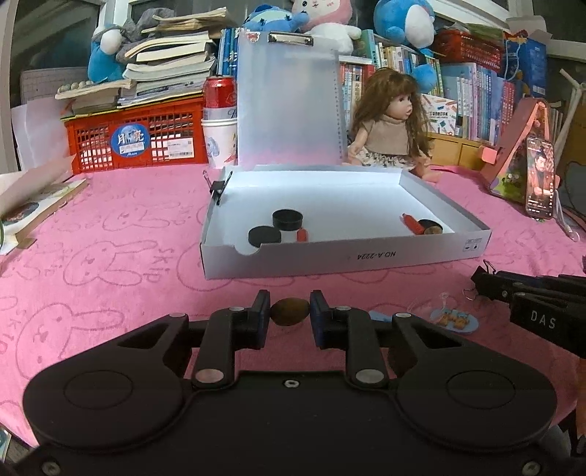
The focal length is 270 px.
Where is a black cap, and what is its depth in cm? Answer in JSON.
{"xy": [288, 220], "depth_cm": 29.7}
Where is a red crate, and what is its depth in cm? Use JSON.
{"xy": [174, 119], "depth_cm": 51.1}
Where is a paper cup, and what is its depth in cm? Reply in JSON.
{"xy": [218, 133], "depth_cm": 48.1}
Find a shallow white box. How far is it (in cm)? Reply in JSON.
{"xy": [352, 209], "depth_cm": 35.2}
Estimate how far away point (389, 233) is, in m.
0.301
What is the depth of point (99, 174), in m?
0.501
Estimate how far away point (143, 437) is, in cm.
3.6
